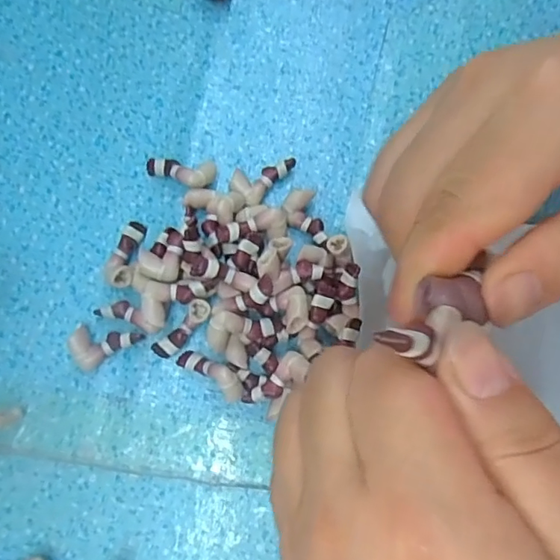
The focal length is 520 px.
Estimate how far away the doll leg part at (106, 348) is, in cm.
20.5
